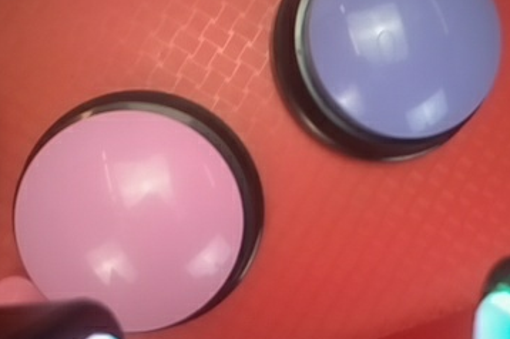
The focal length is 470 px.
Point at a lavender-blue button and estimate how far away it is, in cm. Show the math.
Position in the image: (399, 42)
Endpoints: (306, 5), (496, 68)
Size in pixels = √((496 − 306)² + (68 − 5)²) = 200 px
Physical size ≈ 7.2 cm
Depth = focal length × physical size ÷ size in pixels = 470 × 7.2 ÷ 200 = 16.9 cm
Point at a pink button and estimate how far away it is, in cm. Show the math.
Position in the image: (130, 212)
Endpoints: (17, 203), (258, 232)
Size in pixels = √((258 − 17)² + (232 − 203)²) = 243 px
Physical size ≈ 7.7 cm
Depth = focal length × physical size ÷ size in pixels = 470 × 7.7 ÷ 243 = 14.9 cm
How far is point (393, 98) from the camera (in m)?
0.159
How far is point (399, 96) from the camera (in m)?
0.160
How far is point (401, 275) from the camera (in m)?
0.196
